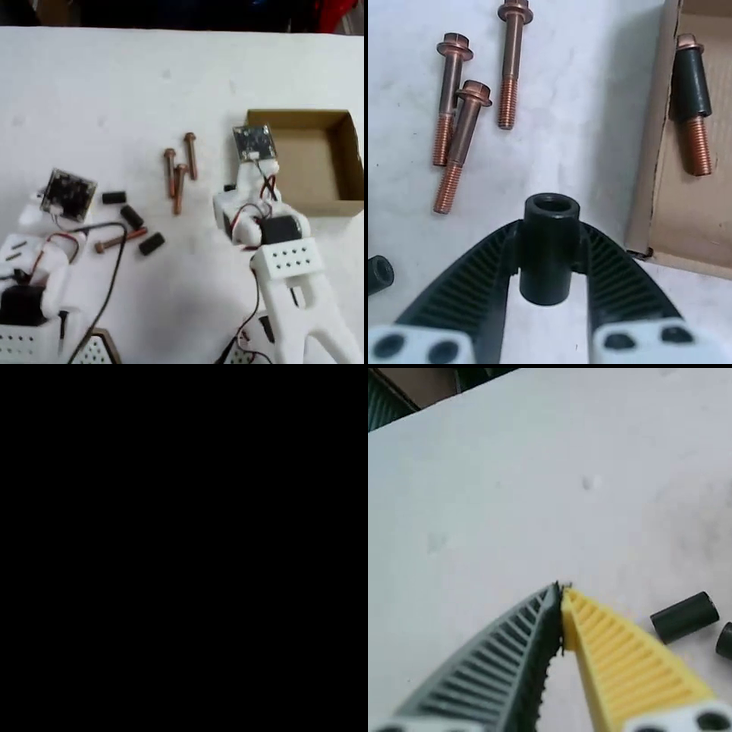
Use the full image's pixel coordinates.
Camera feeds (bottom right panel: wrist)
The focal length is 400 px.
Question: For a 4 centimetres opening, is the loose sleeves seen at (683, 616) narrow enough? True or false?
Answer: True.

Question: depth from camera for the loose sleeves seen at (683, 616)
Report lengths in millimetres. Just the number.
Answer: 220

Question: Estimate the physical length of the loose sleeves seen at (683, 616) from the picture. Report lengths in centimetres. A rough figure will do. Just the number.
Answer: 3

